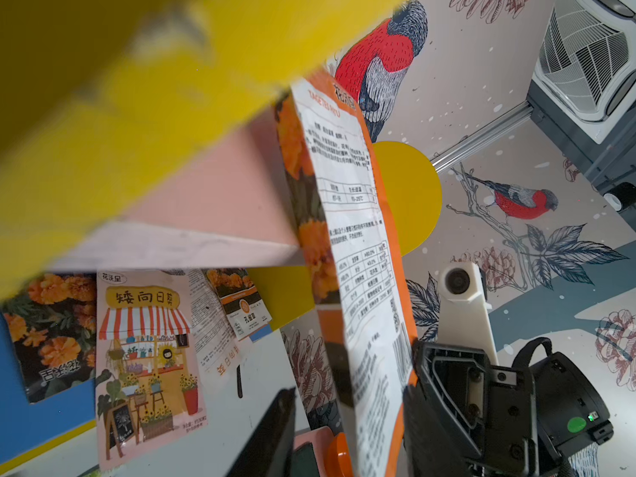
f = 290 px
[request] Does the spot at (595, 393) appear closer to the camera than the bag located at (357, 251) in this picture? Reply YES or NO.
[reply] NO
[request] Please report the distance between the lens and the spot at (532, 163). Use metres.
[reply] Roughly 0.751 m from the viewpoint.
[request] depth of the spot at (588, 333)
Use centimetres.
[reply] The depth is 61.9 cm.
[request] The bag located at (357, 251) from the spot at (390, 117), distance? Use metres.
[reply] Somewhere around 0.640 m.
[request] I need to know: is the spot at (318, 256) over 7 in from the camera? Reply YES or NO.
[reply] NO
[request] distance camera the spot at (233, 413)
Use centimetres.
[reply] Somewhere near 58.5 cm.
